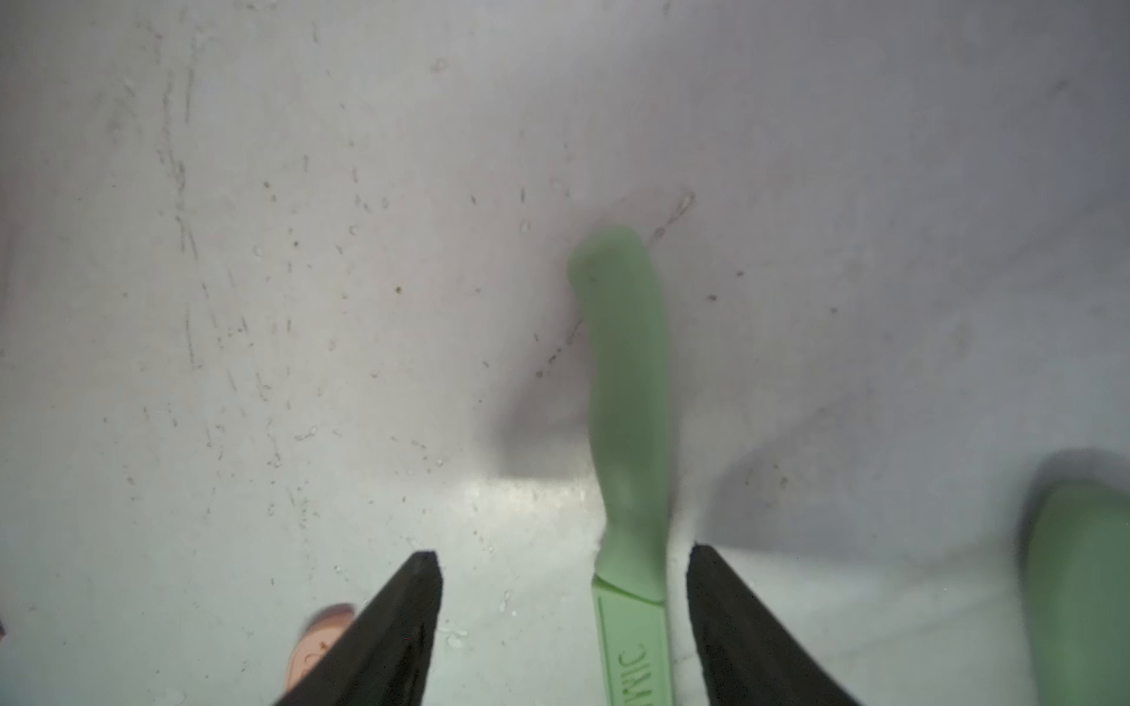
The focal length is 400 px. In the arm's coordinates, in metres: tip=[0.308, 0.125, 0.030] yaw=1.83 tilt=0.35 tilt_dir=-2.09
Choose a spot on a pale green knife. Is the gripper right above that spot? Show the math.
Pale green knife: at (623, 398)
Spot straight below the gripper: (576, 523)
Error right in the picture ≈ 0.013 m
Error up in the picture ≈ 0.036 m
Picture right, in the arm's axes = (cos(yaw), sin(yaw)) = (cos(1.83), sin(1.83)) = (-0.256, 0.967)
Picture up, in the arm's axes = (-sin(yaw), cos(yaw)) = (-0.967, -0.256)
Move = error right × picture right + error up × picture up = 0.013 × (-0.256, 0.967) + 0.036 × (-0.967, -0.256) = (-0.038, 0.003) m
Goal = tip + move = (0.308, 0.125) + (-0.038, 0.003) = (0.270, 0.128) m
Length of the move = √((-0.038)² + 0.003²) = 0.038 m
Lined up (within 0.02 m)? 0.038 ≥ 0.02, so no
